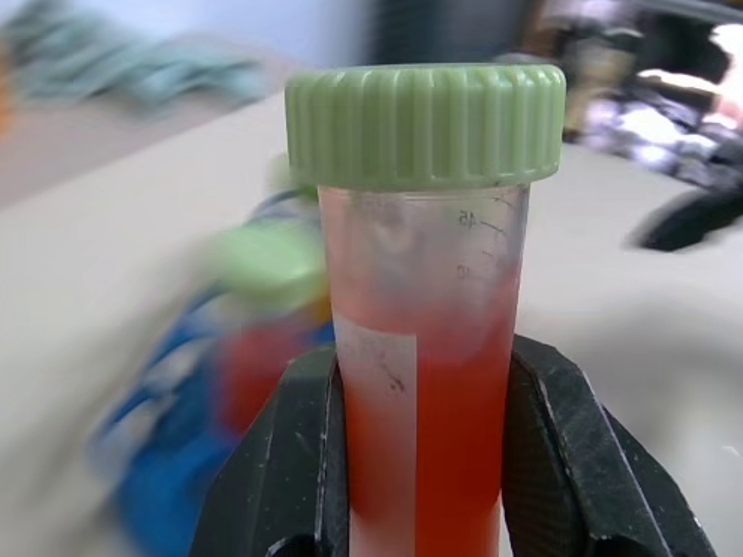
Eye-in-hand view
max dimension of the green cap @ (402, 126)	3 centimeters.
